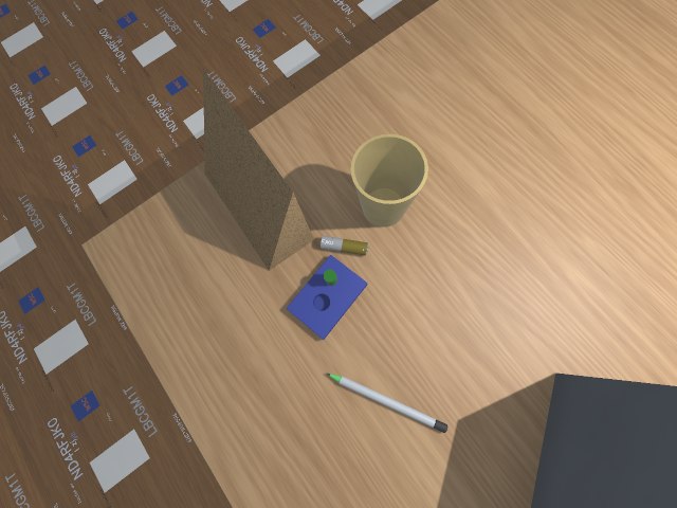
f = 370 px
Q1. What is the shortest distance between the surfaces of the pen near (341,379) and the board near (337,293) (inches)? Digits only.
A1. 1.3

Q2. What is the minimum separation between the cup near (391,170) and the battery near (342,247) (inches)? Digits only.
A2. 0.9

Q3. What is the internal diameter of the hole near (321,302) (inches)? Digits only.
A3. 0.7

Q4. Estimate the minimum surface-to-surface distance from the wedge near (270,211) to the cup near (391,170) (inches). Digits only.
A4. 2.1

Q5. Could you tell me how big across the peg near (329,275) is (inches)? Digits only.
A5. 0.5

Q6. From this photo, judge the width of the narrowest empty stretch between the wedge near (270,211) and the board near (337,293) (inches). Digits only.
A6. 1.1

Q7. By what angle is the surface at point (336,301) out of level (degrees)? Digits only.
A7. 0

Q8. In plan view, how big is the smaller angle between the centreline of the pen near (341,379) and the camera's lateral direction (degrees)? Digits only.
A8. 24

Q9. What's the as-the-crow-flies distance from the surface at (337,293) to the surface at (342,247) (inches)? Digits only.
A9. 2.0

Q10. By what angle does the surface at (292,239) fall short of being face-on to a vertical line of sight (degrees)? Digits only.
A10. 90

